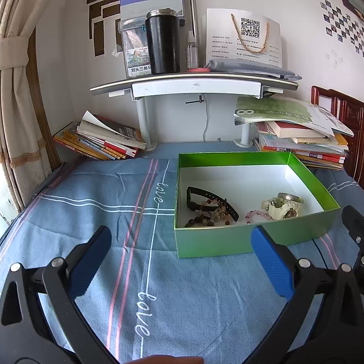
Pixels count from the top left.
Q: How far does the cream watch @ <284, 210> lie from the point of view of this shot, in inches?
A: 10.3in
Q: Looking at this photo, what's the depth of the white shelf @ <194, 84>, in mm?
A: 276mm
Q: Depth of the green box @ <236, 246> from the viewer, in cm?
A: 22.8cm
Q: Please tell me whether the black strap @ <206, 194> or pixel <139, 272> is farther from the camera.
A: the black strap @ <206, 194>
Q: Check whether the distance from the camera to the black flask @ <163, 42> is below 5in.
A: no
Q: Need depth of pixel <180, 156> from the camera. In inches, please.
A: 14.5in
